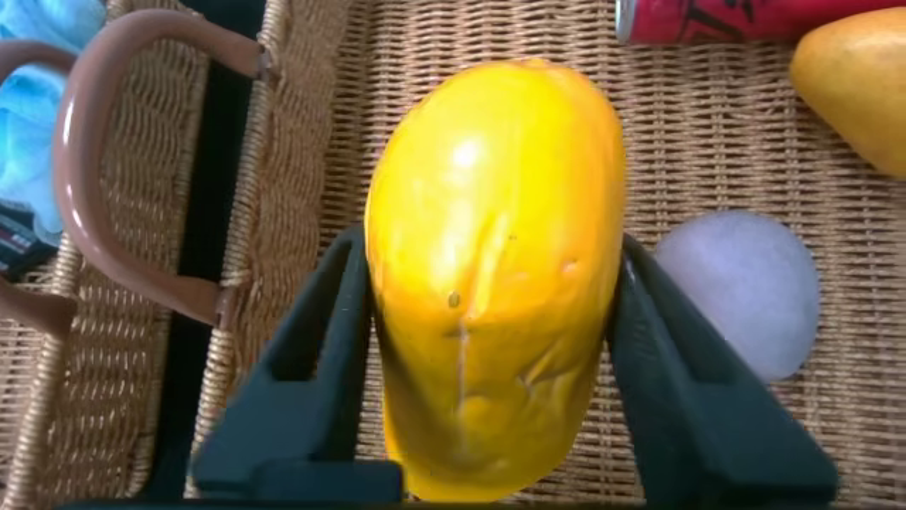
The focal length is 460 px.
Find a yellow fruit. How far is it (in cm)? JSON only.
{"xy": [499, 191], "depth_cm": 9.2}
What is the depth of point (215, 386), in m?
0.173
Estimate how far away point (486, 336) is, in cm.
9.6
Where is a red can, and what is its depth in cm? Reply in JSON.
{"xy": [656, 21], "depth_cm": 20.6}
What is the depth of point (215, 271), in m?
0.257
